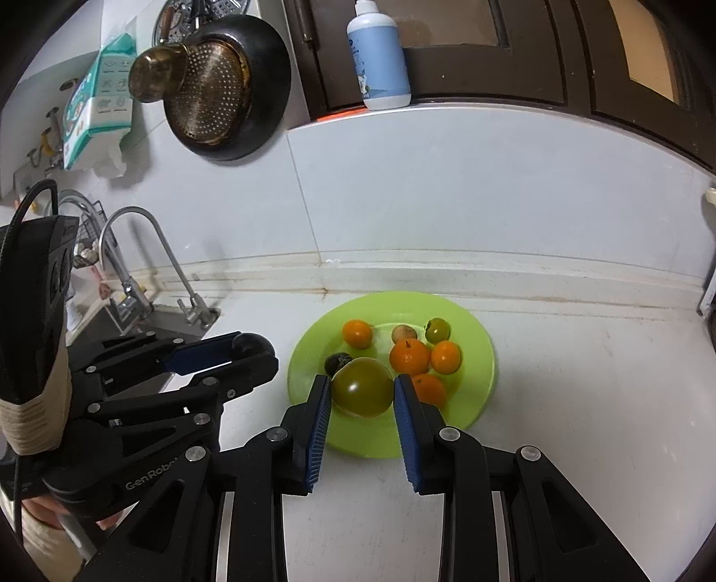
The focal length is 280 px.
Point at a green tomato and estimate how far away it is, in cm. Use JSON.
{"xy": [362, 393], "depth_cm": 10.8}
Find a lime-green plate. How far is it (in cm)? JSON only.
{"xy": [479, 344], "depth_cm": 26.9}
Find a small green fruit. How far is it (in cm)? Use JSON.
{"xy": [437, 330], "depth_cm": 28.6}
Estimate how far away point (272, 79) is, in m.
0.221
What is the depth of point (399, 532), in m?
0.160
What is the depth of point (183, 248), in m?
0.480
